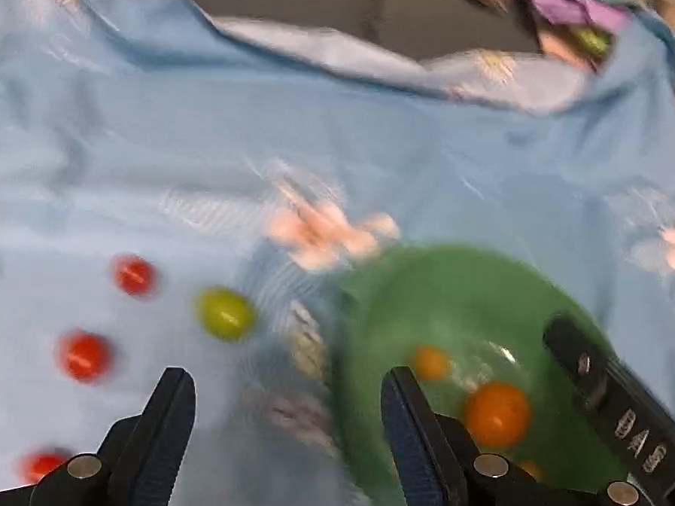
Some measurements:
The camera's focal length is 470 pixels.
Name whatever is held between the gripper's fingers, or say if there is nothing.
Nothing is held
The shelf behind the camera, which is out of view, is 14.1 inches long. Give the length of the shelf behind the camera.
14.1 inches
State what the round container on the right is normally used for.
It is normally used for holding or serving food.
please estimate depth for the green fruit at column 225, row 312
about 11.5 inches
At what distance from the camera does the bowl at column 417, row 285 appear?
about 12.3 inches
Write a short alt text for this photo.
A robot gripper hovers over a blue floral cloth with small red and green fruits and a green bowl holding orange ones.
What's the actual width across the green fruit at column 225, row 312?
about 1.6 inches
